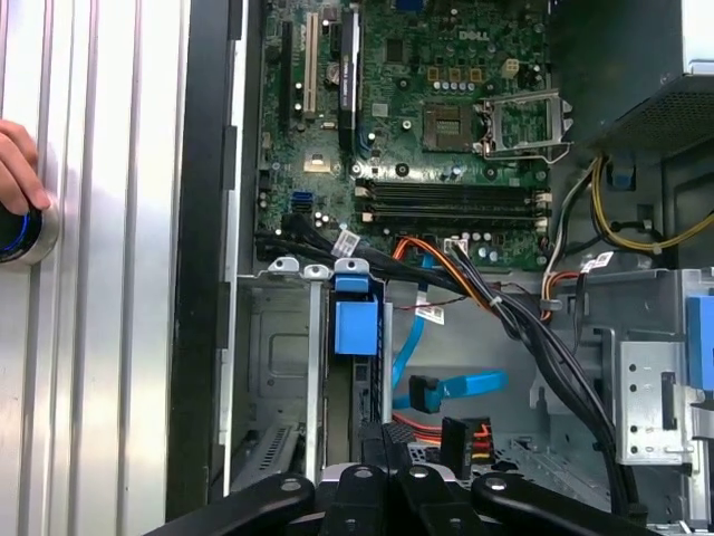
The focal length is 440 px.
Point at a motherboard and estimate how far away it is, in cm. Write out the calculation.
Location: (393, 116)
Opposite edges: (262, 124), (552, 137)
Size in pixels = √((552 - 262)² + (137 - 124)²) = 290 px
Actual size ≈ 24.3 cm
Depth = focal length × actual size / size in pixels = 440 × 24.3 / 290 = 36.9 cm
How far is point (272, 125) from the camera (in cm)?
37.0
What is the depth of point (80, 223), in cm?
38.0
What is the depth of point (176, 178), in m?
0.387
